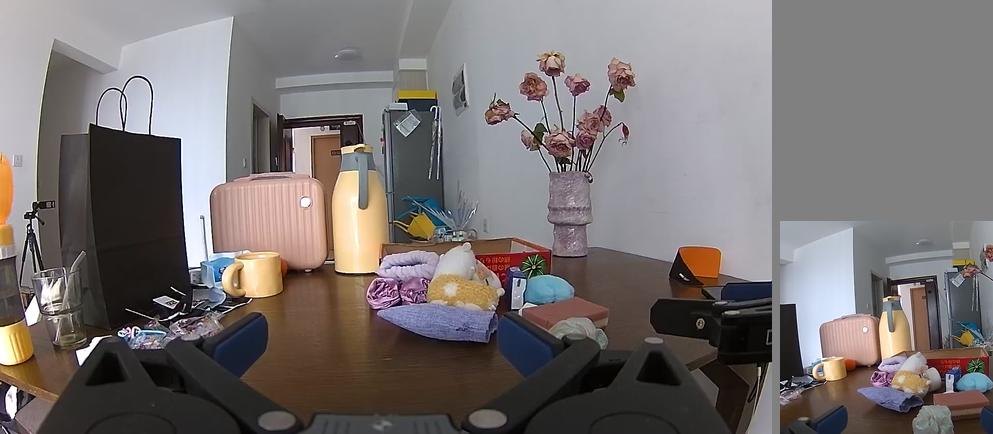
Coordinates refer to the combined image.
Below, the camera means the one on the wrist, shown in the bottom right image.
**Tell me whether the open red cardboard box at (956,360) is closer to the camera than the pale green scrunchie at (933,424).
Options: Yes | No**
No

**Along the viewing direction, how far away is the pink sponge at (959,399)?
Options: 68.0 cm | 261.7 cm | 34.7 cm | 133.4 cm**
34.7 cm

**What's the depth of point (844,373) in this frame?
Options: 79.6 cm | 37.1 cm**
79.6 cm

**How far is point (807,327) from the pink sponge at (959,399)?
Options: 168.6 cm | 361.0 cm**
361.0 cm

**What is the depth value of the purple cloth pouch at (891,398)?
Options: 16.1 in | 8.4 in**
16.1 in

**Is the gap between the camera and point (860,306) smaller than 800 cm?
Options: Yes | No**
Yes

